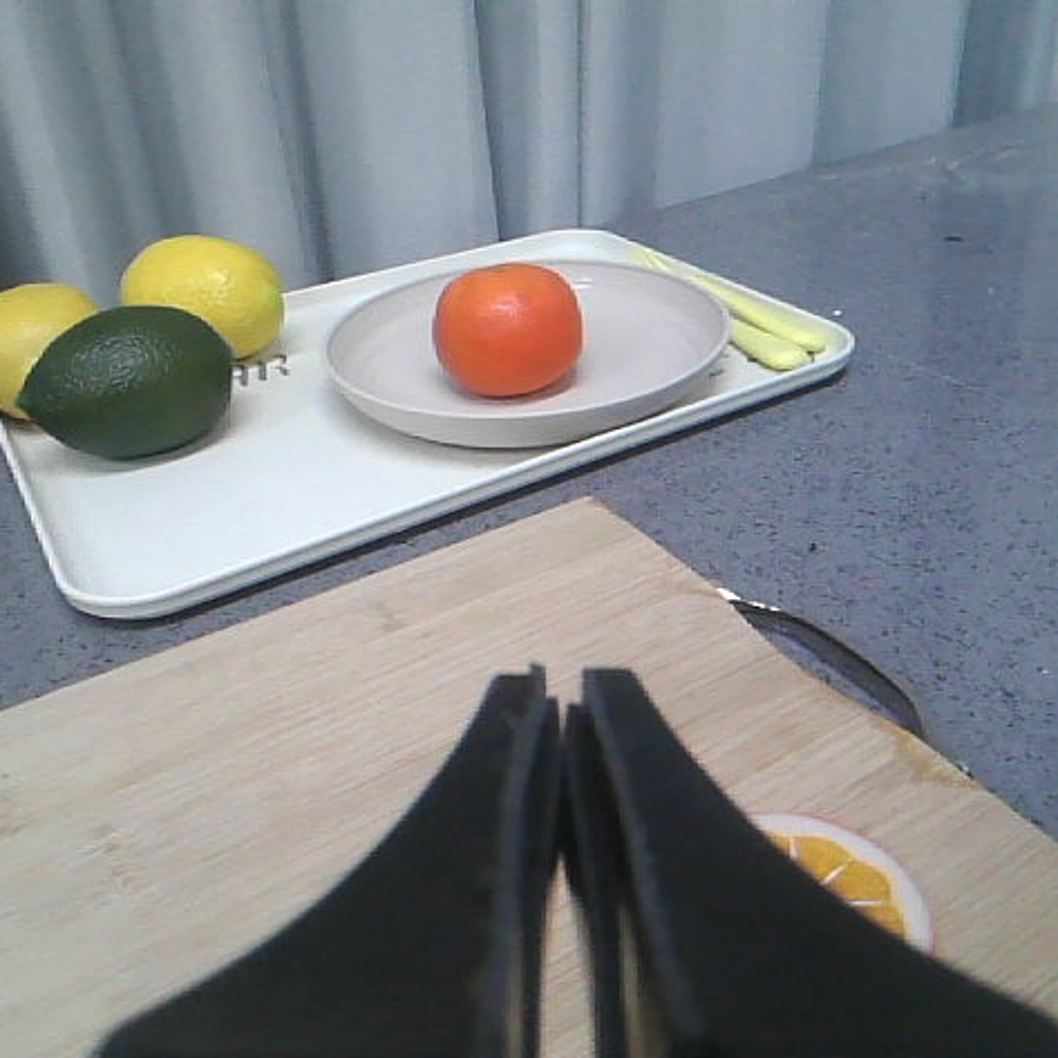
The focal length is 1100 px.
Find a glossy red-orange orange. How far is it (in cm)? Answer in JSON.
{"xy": [506, 318], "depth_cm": 48.3}
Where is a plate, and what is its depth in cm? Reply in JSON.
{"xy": [656, 334], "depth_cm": 59.2}
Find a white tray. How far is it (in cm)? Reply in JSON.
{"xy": [298, 482], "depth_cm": 46.6}
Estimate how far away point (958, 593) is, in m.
0.379
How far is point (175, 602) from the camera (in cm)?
38.2
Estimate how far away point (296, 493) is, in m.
0.458
